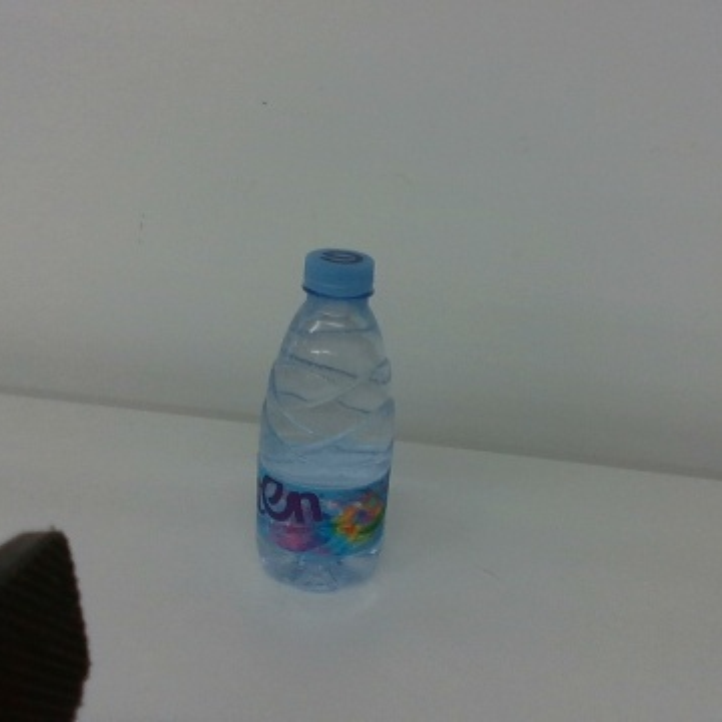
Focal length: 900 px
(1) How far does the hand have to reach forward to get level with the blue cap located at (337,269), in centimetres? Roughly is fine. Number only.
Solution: 28
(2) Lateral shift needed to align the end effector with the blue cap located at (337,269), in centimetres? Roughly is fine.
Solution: 3 left
